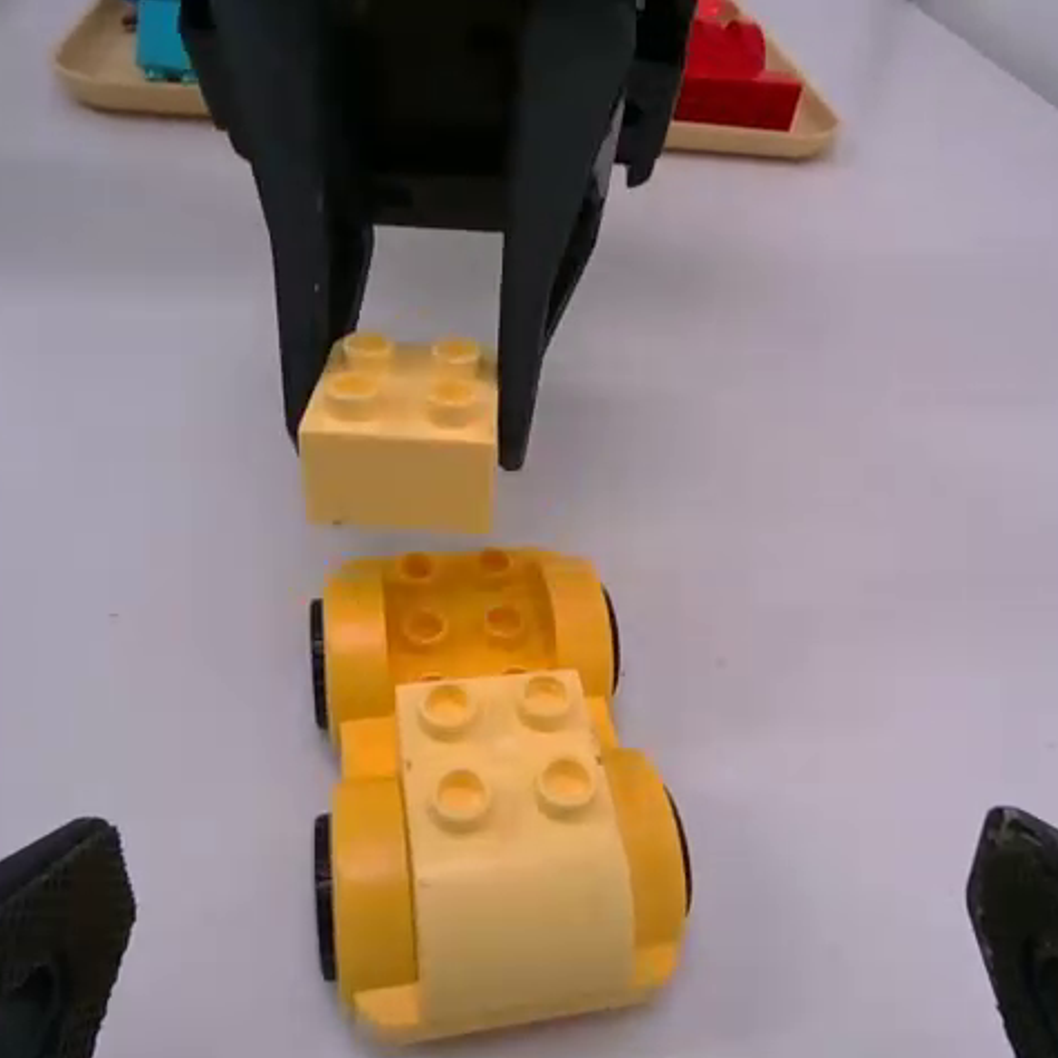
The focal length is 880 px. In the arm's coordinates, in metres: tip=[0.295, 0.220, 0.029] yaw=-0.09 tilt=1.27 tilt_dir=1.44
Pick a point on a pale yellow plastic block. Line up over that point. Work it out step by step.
Pale yellow plastic block: at (518, 889)
Spot straight below the gripper: (511, 996)
Offset right in the image ~ 0.000 m
Offset up in the image ~ 0.012 m
Image right, in the arm's axes = (cos(yaw), sin(yaw)) = (cos(-0.09), sin(-0.09)) = (0.996, -0.090)
Image up, in the arm's axes = (-sin(yaw), cos(yaw)) = (0.090, 0.996)
Move = offset right * image right + offset up * image up = 0.000 * (0.996, -0.090) + 0.012 * (0.090, 0.996) = (0.001, 0.012) m
Target = tip + move = (0.295, 0.220) + (0.001, 0.012) = (0.296, 0.232) m
Distance to move = sqrt(0.001**2 + 0.012**2) = 0.012 m
Lined up already (within 0.02 m)? 0.012 < 0.02, so yes
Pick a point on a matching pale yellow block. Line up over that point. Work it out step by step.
Matching pale yellow block: at (398, 463)
Spot straight below the gripper: (511, 996)
Offset right in the image ~ -0.024 m
Offset up in the image ~ 0.067 m
Image right, in the arm's axes = (cos(yaw), sin(yaw)) = (cos(-0.09), sin(-0.09)) = (0.996, -0.090)
Image up, in the arm's axes = (-sin(yaw), cos(yaw)) = (0.090, 0.996)
Move = offset right * image right + offset up * image up = -0.024 * (0.996, -0.090) + 0.067 * (0.090, 0.996) = (-0.018, 0.069) m
Target = tip + move = (0.295, 0.220) + (-0.018, 0.069) = (0.277, 0.289) m
Distance to move = sqrt((-0.018)**2 + 0.069**2) = 0.071 m
Lined up already (within 0.02 m)? 0.071 >= 0.02, so no
